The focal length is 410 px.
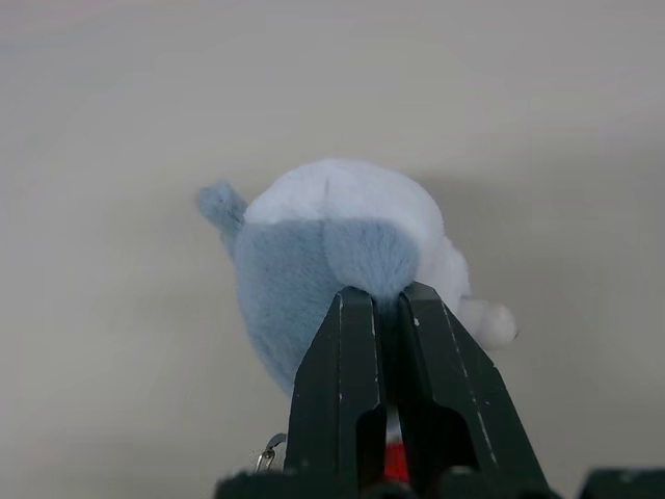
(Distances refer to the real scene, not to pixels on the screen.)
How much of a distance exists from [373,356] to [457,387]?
0.014 meters

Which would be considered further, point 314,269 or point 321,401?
point 314,269

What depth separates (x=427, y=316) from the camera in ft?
0.248

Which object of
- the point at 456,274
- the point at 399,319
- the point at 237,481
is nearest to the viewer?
the point at 237,481

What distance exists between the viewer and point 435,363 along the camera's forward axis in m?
0.066

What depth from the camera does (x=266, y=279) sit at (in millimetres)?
105

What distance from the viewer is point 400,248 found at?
0.090 m

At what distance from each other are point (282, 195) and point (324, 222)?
0.017 m

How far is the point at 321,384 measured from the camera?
0.208ft

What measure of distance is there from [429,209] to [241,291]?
0.054 metres

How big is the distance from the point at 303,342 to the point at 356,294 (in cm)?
2.3

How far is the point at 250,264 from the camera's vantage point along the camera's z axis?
10.9cm

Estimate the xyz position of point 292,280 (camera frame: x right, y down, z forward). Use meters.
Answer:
(-0.009, 0.008, 0.102)

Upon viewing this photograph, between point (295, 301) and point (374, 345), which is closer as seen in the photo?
point (374, 345)

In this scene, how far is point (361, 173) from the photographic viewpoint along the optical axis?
0.352ft

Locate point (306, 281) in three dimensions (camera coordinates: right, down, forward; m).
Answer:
(-0.005, 0.008, 0.101)

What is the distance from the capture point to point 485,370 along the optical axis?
66 mm

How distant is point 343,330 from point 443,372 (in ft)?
0.060

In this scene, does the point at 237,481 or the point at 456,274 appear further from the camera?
the point at 456,274

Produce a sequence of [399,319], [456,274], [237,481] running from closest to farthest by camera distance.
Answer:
[237,481] < [399,319] < [456,274]

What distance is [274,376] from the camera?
10.7 cm

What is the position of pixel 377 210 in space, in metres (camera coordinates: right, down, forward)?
(0.012, -0.009, 0.096)
